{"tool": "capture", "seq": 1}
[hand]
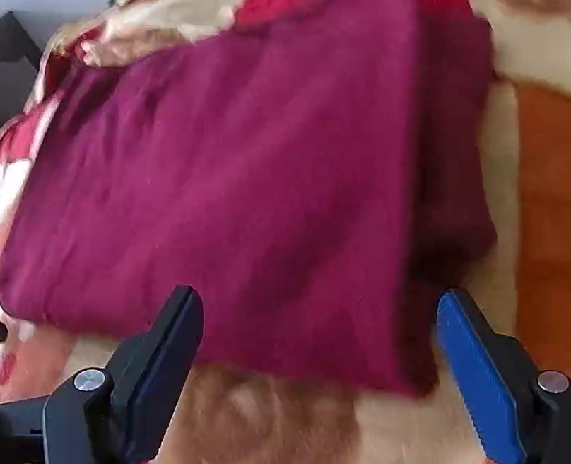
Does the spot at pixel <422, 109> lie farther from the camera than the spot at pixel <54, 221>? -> No
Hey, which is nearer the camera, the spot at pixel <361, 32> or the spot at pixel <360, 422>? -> The spot at pixel <360, 422>
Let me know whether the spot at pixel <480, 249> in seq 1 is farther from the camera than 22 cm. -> No
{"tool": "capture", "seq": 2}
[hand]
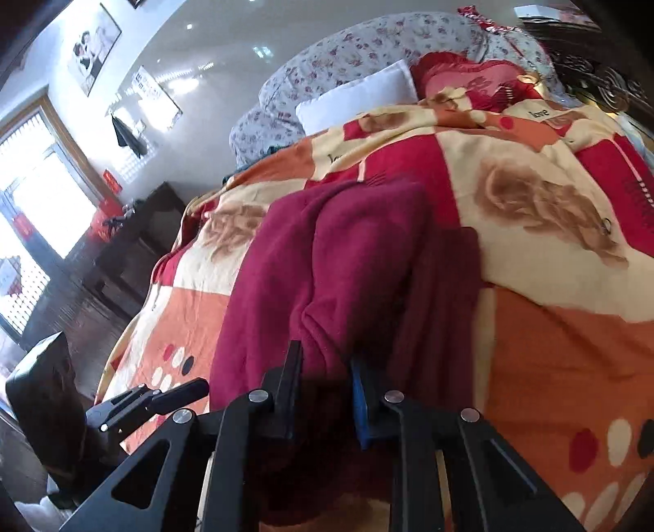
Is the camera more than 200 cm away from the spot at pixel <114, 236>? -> No
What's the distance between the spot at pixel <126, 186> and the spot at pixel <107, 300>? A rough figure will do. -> 104 cm
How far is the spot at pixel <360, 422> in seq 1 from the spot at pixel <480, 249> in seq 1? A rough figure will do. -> 8 cm
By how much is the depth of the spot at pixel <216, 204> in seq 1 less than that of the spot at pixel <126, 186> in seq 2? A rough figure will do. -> 144 cm
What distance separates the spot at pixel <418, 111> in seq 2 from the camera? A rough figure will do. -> 35 cm
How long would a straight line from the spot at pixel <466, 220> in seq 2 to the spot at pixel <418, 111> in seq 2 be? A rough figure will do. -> 28 cm
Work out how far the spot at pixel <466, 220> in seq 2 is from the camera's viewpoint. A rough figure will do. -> 22 cm
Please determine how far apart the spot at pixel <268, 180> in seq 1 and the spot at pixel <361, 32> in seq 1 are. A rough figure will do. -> 9 cm
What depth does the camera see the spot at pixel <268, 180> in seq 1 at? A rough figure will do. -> 19 cm
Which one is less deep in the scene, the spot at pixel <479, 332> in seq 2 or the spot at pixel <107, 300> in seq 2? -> The spot at pixel <479, 332> in seq 2
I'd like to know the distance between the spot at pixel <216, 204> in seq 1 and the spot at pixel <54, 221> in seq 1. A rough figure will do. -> 19 cm
